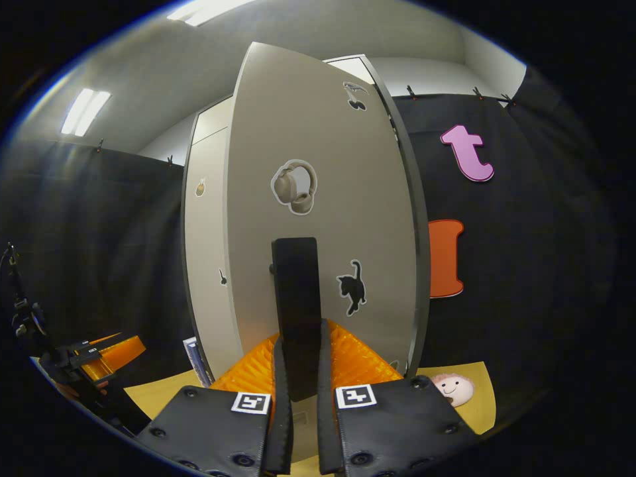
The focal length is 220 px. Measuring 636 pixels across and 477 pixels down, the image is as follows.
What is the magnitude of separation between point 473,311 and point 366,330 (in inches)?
18.87

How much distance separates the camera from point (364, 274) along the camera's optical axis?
6.69 inches

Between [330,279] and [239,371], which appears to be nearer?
[239,371]

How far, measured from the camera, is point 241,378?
7.4 cm

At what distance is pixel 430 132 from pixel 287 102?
20.96 inches

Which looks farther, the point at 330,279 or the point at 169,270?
the point at 169,270

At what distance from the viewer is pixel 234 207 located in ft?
0.40

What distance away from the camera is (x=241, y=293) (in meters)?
0.12

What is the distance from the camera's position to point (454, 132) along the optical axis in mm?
451

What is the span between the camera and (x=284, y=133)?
147 mm

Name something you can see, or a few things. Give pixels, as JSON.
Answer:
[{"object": "small round face toy", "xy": [453, 387]}]

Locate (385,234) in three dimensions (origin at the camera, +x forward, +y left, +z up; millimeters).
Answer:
(184, -61, 4)

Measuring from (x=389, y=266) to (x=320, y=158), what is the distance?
4.78 inches

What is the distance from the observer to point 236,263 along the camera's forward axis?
119 millimetres

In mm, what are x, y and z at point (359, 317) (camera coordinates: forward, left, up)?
(162, -35, -73)

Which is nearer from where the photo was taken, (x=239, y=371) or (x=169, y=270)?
(x=239, y=371)

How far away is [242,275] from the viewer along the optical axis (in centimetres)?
12.1

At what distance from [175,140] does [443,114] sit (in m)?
2.17
